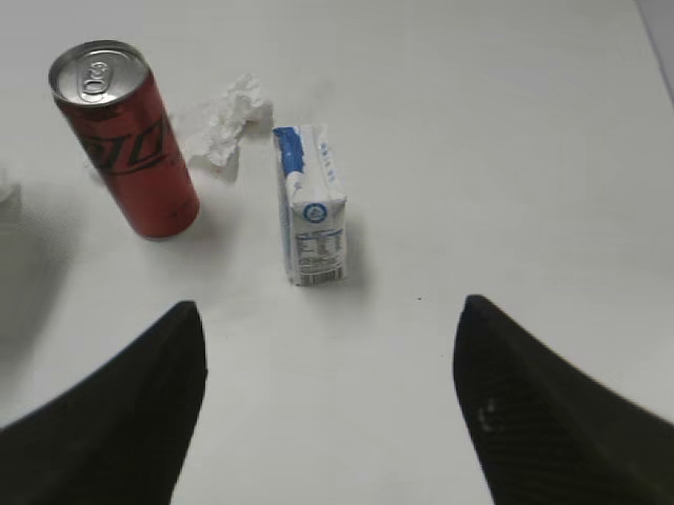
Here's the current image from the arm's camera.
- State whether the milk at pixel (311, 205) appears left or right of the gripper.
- Left.
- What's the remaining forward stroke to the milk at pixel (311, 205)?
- About 17.6 cm.
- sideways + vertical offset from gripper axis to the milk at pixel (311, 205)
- 1.0 cm to the left / 3.4 cm down.
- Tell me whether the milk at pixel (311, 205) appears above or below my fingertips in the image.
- Above.
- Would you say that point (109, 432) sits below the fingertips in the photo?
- Yes.
